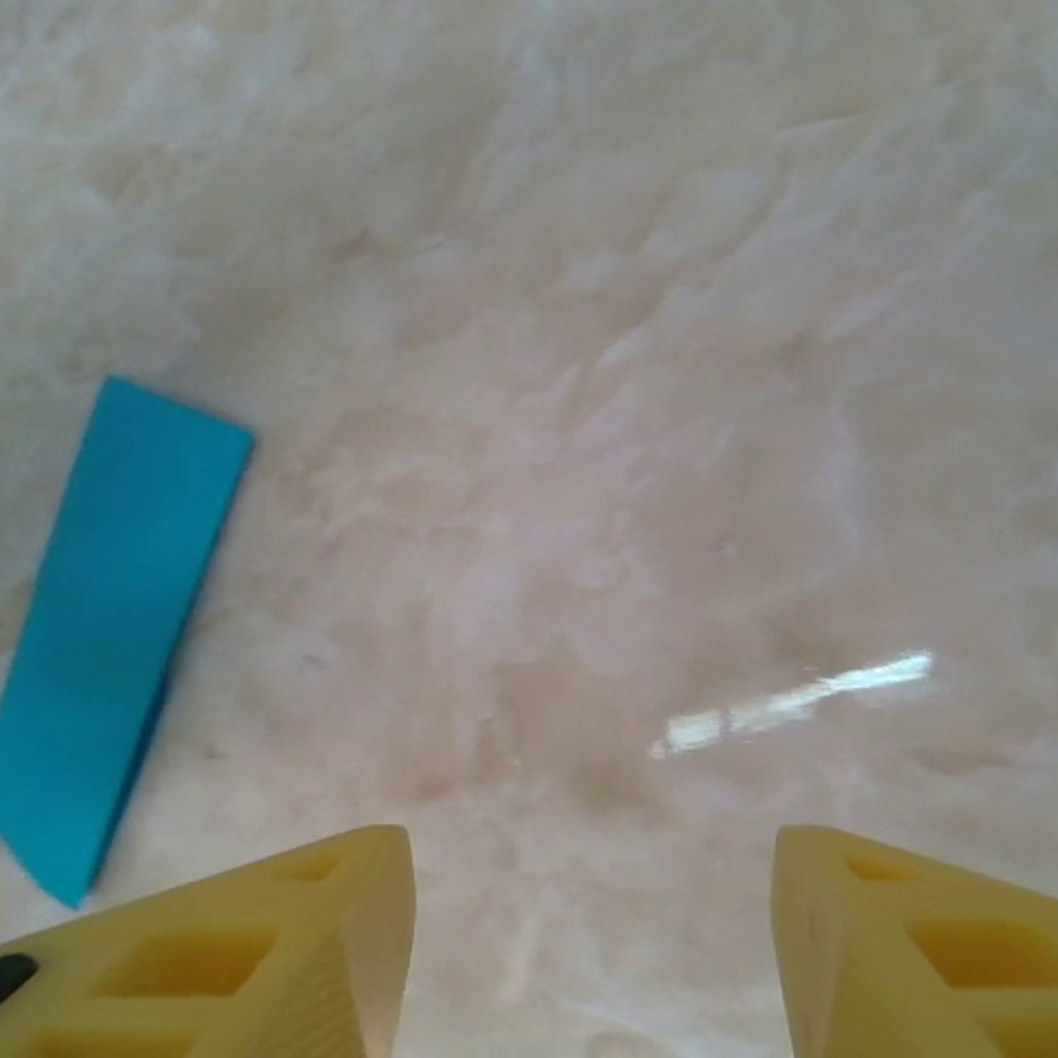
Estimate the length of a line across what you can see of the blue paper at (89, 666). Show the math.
Real size ≈ 19.0 cm
Edges: (21, 863), (180, 405)
Size in the image = √((180 - 21)² + (863 - 405)²) = 485 px
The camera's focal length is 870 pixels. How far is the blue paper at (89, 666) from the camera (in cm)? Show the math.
Distance = focal length · real size / size in the image = 870 · 19.0 / 485 = 34.1 cm
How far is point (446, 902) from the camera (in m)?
0.263
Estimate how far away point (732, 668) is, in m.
0.238
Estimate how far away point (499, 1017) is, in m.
0.252
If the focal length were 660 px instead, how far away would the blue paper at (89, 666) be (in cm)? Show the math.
Distance = focal length · real size / size in the image = 660 · 19.0 / 485 = 25.9 cm
